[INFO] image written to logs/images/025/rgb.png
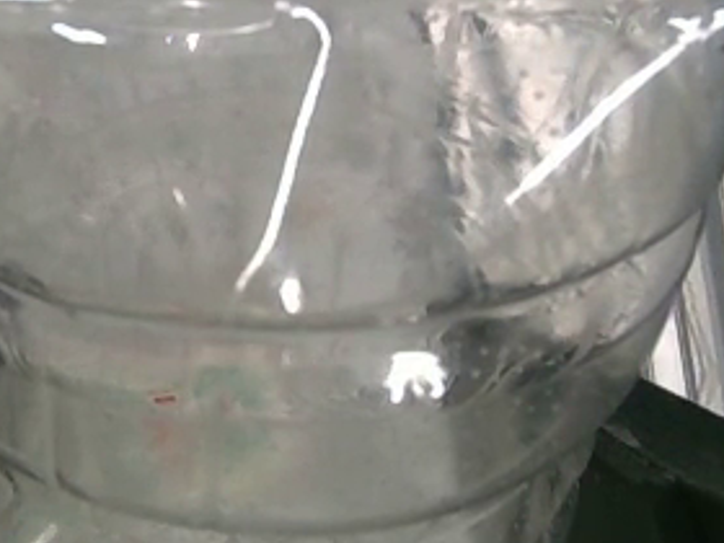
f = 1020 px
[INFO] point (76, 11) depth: 26.2 cm.
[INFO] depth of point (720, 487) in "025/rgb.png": 7.7 cm.
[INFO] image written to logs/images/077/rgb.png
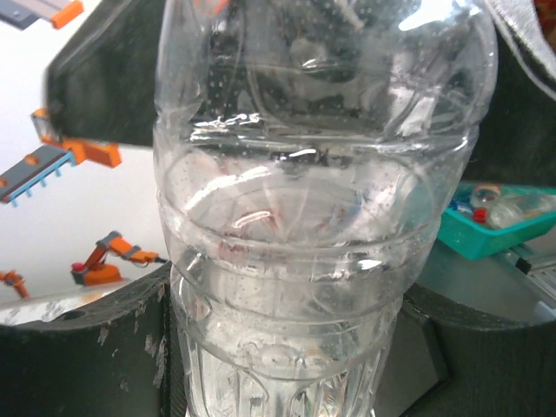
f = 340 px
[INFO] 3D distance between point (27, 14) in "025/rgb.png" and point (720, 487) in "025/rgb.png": 23.1 cm.
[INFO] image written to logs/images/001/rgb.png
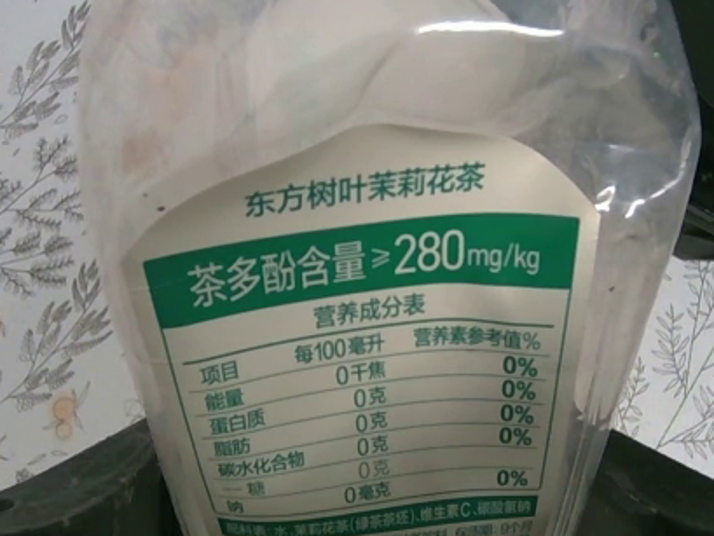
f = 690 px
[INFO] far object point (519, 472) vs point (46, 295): Point (46, 295).
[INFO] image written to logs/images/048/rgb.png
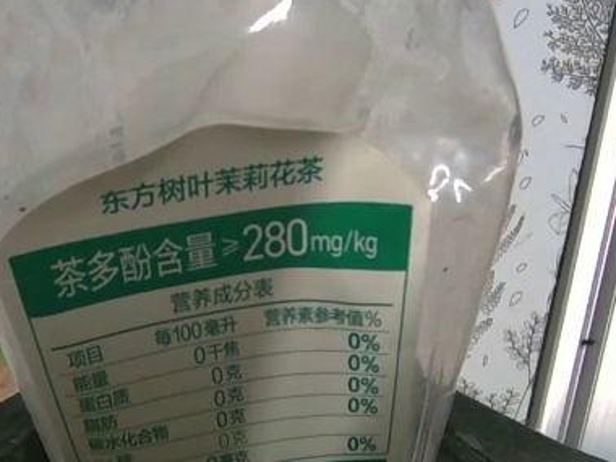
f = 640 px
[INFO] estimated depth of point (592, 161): 26.7 cm.
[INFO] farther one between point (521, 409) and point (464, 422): Point (521, 409).
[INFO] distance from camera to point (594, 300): 27.4 cm.
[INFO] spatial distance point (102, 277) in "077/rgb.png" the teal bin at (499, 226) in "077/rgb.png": 87.5 cm.
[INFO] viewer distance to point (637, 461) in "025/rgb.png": 8.8 cm.
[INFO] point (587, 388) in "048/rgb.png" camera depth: 27.9 cm.
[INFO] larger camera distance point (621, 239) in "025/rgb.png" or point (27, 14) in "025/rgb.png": Point (621, 239) in "025/rgb.png".
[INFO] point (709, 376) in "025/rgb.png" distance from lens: 33.2 cm.
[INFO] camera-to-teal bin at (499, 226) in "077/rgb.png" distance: 73.1 cm.
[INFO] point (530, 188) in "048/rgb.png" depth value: 26.9 cm.
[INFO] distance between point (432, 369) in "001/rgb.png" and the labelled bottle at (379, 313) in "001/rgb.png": 1.0 cm.
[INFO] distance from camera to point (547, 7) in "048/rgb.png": 26.1 cm.
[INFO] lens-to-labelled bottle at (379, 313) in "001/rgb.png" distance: 7.9 cm.
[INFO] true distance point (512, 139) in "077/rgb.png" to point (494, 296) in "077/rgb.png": 72.9 cm.
